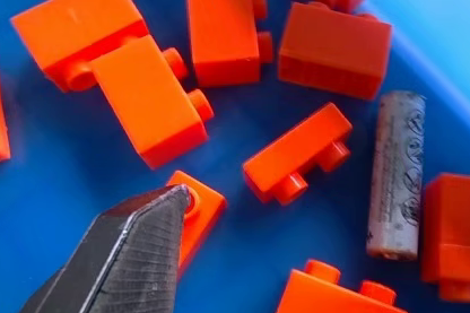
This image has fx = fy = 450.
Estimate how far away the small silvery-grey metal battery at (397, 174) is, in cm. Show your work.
Actual span ≈ 1.3 cm
Opposite edges: (373, 173), (420, 176)
Span in the image = √((420 − 373)² + (176 − 173)²) = 47 px
Distance = focal length × actual span ÷ span in the image = 450 × 1.3 ÷ 47 = 12.4 cm
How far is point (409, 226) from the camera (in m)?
0.118
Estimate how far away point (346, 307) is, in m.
0.108
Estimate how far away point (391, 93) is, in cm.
13.3
